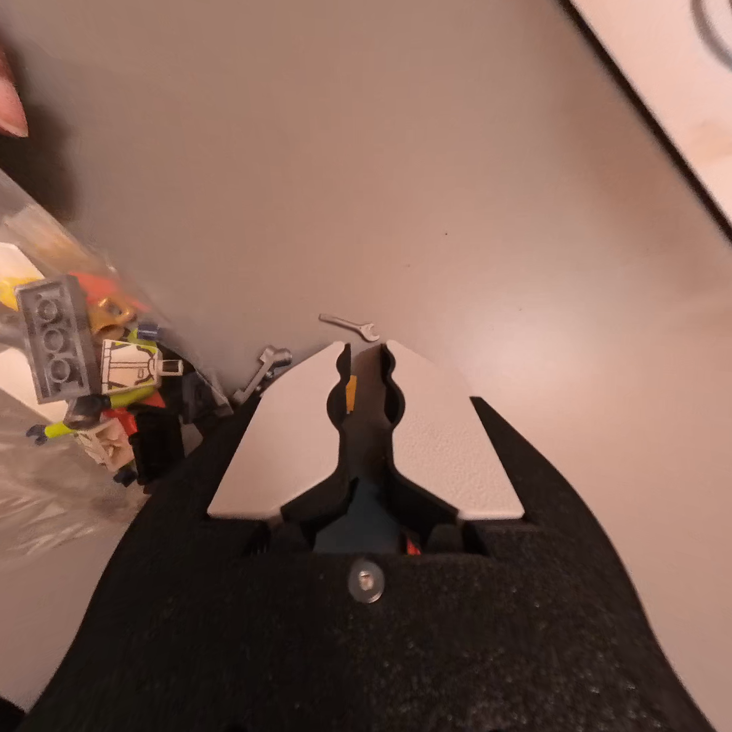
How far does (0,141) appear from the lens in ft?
0.50

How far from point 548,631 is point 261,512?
0.171ft

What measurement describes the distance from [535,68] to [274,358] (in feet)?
0.63

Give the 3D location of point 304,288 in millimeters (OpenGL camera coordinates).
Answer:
(-30, 38, -149)

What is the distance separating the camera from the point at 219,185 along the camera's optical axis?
0.15m

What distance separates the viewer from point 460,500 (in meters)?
0.07

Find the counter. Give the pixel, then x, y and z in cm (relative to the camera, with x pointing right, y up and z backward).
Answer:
(396, 158), at (1.5, 10.2, -15.2)

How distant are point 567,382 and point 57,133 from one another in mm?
278

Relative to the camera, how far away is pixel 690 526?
0.14 meters

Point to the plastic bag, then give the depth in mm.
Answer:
[47, 495], 137 mm

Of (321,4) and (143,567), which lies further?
(321,4)

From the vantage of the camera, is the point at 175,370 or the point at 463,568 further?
the point at 175,370

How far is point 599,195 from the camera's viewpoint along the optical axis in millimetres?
150

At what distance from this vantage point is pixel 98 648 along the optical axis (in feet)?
0.15

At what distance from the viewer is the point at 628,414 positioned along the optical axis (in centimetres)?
14.6

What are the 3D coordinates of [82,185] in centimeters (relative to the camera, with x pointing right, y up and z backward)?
(-13.9, 8.8, -15.1)

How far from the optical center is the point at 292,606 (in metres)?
0.05

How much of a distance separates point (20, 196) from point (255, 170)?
0.09 meters

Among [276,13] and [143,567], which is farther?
[276,13]
